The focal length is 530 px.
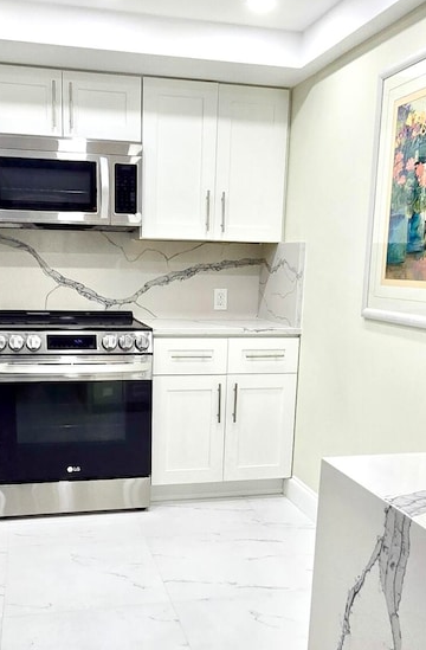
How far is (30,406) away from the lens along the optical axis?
8.54 ft

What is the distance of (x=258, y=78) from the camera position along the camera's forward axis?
273 centimetres

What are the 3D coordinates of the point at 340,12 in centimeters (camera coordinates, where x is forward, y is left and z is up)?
(222, -55, 136)

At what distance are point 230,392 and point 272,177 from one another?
1224mm

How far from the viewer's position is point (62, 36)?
7.52 feet

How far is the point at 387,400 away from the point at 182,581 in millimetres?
1108

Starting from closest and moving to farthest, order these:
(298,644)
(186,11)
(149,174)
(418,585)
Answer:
(418,585)
(298,644)
(186,11)
(149,174)

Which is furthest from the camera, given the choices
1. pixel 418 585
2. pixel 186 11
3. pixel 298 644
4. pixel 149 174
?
pixel 149 174

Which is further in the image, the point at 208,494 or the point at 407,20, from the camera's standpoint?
the point at 208,494

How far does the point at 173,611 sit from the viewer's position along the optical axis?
6.81ft

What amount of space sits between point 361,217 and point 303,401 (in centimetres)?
107

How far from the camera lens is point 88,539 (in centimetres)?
256

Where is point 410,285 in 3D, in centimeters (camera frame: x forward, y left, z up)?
(201, -73, 15)

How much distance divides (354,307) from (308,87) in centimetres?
122

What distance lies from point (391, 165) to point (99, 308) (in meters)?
1.83

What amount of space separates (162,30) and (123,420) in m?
1.93

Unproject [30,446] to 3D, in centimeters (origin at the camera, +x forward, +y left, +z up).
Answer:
(264, 90, -59)

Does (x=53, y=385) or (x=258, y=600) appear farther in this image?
(x=53, y=385)

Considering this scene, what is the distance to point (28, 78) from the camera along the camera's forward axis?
100 inches

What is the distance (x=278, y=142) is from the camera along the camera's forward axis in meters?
2.94

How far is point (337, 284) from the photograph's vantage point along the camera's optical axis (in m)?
2.53

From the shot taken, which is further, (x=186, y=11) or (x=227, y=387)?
(x=227, y=387)

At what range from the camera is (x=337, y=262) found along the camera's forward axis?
2521 millimetres
